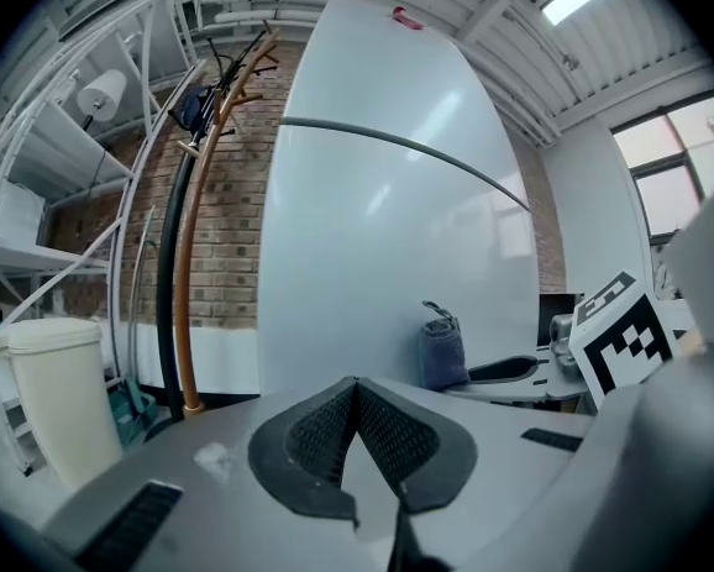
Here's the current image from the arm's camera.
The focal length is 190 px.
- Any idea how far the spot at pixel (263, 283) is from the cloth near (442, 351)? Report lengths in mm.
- 169 mm
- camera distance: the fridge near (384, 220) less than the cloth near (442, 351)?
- No
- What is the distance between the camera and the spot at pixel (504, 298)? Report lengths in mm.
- 250 mm
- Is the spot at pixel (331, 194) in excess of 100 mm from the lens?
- Yes
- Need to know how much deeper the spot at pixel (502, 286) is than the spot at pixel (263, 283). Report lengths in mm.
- 98 mm
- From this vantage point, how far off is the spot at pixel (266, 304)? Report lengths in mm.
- 150 mm
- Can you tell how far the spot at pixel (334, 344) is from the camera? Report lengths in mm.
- 166 mm
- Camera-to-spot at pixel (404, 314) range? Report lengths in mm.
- 189 mm
